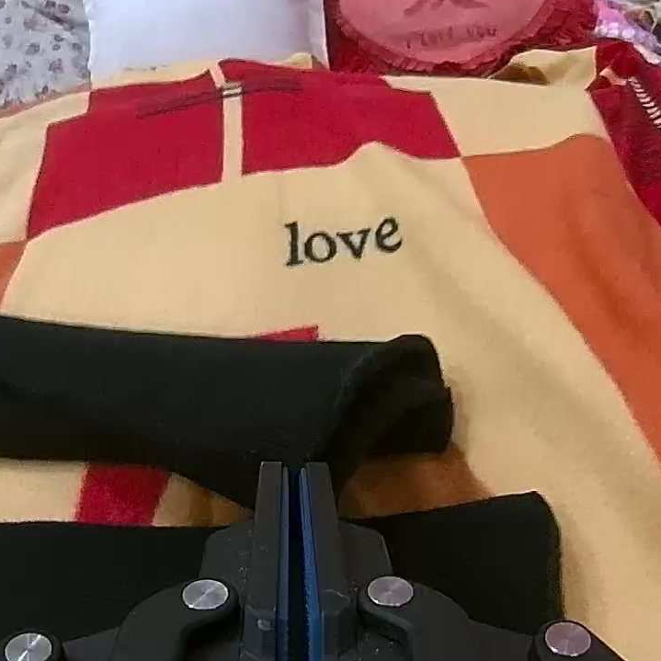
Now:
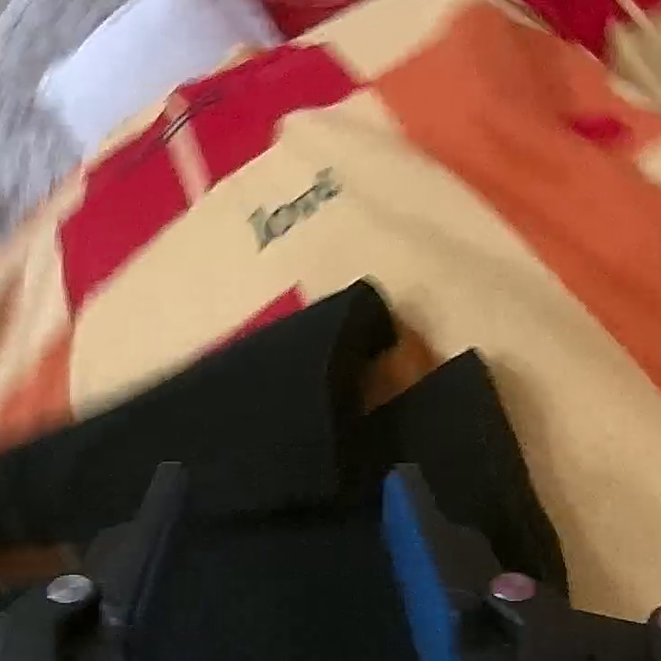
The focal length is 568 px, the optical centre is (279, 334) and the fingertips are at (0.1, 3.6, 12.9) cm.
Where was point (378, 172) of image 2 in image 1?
[458, 250]
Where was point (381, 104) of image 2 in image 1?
[477, 186]
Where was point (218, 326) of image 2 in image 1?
[204, 324]
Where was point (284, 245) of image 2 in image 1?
[318, 272]
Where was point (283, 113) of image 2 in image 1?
[361, 140]
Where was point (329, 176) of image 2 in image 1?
[393, 228]
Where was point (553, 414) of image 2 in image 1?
[601, 591]
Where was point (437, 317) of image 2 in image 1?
[484, 437]
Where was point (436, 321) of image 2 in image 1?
[482, 440]
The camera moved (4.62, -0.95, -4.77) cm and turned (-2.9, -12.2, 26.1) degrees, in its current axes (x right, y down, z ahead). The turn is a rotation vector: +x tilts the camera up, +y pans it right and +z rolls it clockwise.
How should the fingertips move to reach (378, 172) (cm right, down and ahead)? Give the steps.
In image 1: (458, 250)
Lens distortion: small
Without the rotation = (458, 250) rotated by (2.9, 12.2, -26.1) degrees = (531, 106)
Shift in x = 531 - 378 = 153 px
Pixels from centre = 531 - 279 = 252 px
Depth = (focal length · move right - pixels from centre · move ahead) / shift = (568 · 4.62 - 252 · (-4.77)) / 153 = (2624.16 - (-1202.04)) / 153 = 3826.2 / 153 = 25.0 cm
Right of the camera ≈ 4.5 cm
Down from the camera ≈ -7.4 cm
From the fingertips = (right, down, depth) - fingertips = (4.5, -7.4, 25.0) - (0.1, 3.6, 12.9) = (4.4, -11.0, 12.1) cm
If I closed now, would that point be between the fingertips? no
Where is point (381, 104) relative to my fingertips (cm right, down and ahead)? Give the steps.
In image 1: (477, 186)
Lens distortion: large, but it mostly cancels out here
Without the rotation = (477, 186) rotated by (2.9, 12.2, -26.1) degrees = (520, 31)
Shift in x = 520 - 381 = 139 px
Pixels from centre = 520 - 279 = 241 px
Depth = (focal length · move right - pixels from centre · move ahead) / shift = (568 · 4.62 - 241 · (-4.77)) / 139 = (2624.16 - (-1149.57)) / 139 = 3773.73 / 139 = 27.1 cm
Right of the camera ≈ 5.3 cm
Down from the camera ≈ -11.8 cm
From the fingertips = (right, down, depth) - fingertips = (5.3, -11.8, 27.1) - (0.1, 3.6, 12.9) = (5.2, -15.4, 14.2) cm
If I closed now, would that point be between the fingertips? no
